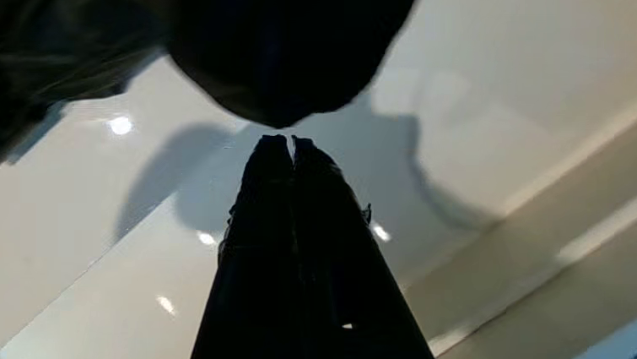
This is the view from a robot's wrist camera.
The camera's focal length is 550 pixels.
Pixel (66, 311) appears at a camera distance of 38 centimeters.
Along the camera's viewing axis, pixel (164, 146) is 24 centimeters out.
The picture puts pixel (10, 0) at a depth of 16 centimeters.
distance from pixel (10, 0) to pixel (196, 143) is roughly 10 centimeters
